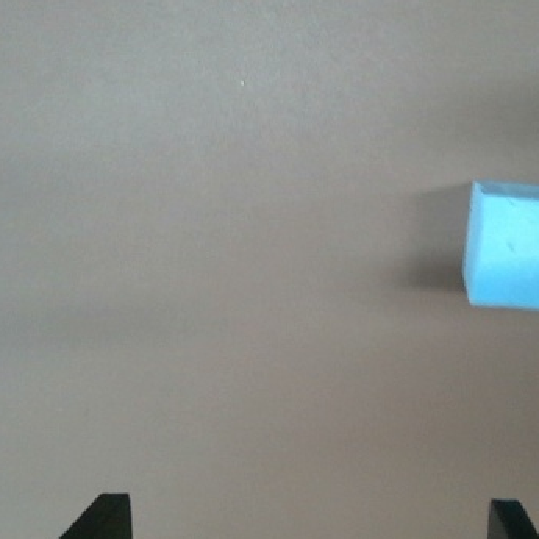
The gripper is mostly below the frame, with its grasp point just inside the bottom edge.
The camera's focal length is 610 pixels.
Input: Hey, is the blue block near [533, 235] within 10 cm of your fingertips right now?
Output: no
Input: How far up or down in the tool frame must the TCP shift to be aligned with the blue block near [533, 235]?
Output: up: 8.5 cm
